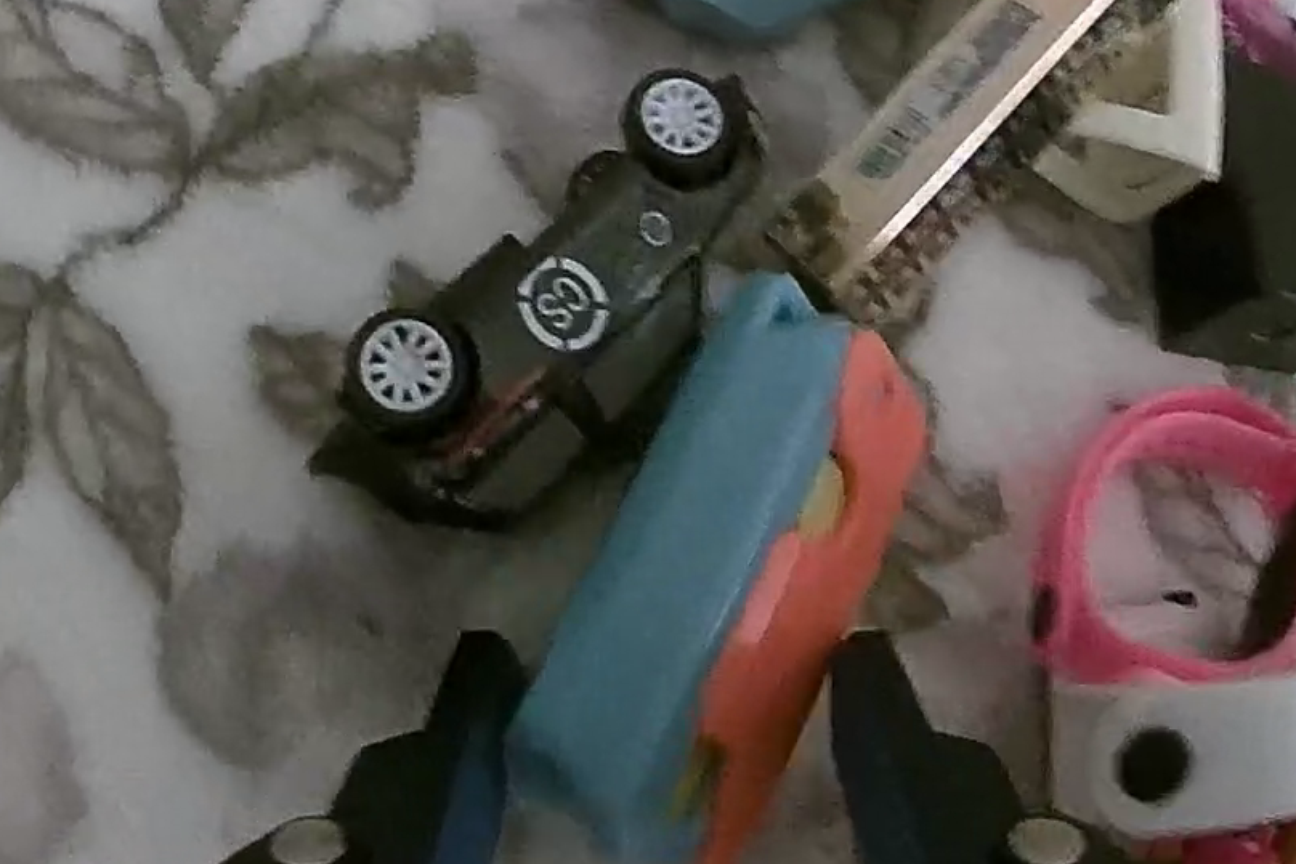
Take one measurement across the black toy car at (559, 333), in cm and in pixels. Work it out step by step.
True size ≈ 6.7 cm
Edge pixels: (374, 495), (762, 156)
Apparent size = √((762 − 374)² + (495 − 156)²) = 515 px
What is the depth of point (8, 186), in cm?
12.6
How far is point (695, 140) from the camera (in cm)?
11.9
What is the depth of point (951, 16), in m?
0.159
